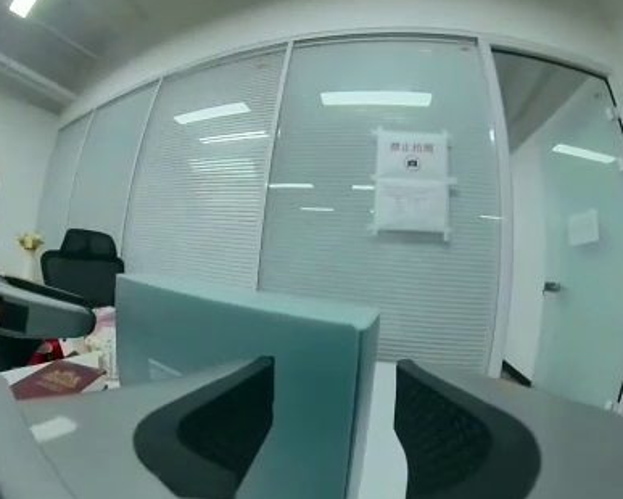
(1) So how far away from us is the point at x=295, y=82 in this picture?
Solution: 1.157 meters.
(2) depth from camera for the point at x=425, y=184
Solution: 0.937 meters.
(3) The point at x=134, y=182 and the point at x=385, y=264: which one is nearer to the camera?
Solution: The point at x=385, y=264.
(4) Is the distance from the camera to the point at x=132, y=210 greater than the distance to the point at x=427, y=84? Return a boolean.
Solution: True
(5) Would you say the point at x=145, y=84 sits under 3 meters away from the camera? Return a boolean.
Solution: True
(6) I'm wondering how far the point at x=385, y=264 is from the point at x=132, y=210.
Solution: 1.619 meters.
